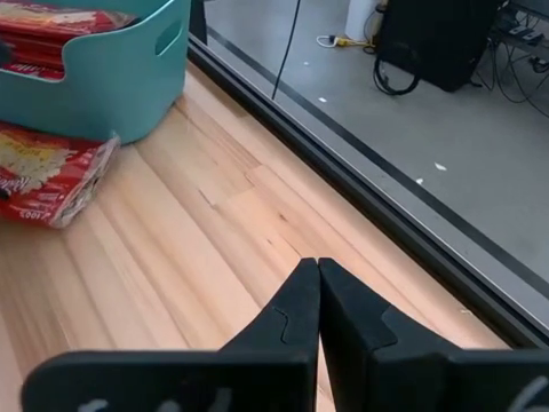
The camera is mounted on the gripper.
The camera sees pixel 388,134 at a depth of 1.86 m.
Comparing how far pixel 321,128 and pixel 275,74 are from the camera, the farther is pixel 275,74.
Going straight from pixel 321,20 to pixel 240,44 covers 0.77 m.
Pixel 240,44 lies at roughly 2.37 m from the camera.
Relative to the camera, pixel 265,370 sits at a depth of 0.03 m.
